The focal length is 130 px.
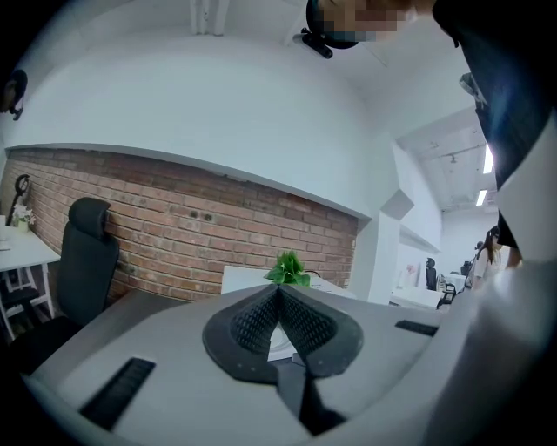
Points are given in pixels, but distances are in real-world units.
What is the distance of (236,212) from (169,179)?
15.09 inches

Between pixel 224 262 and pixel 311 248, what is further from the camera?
pixel 311 248

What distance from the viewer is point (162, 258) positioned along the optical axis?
491 mm

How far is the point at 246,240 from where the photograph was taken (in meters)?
0.65

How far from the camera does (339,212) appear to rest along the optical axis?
35.82 inches

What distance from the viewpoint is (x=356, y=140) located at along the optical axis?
0.88 m

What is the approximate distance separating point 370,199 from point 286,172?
711mm

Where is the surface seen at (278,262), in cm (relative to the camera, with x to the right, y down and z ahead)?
(0.2, 14.5, 45.3)

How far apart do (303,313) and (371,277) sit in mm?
998

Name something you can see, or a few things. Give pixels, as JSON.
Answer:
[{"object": "black office chair", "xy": [86, 253]}]

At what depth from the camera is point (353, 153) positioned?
2.757 feet

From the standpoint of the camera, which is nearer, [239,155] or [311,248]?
[239,155]

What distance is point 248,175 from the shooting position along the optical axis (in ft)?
1.89

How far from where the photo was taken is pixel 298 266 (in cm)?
40.6

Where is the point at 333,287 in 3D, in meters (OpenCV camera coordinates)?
(0.206, 0.247, 0.439)

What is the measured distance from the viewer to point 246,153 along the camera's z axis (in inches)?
21.46

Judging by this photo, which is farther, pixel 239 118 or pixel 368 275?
pixel 368 275

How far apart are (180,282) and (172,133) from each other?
0.69 metres
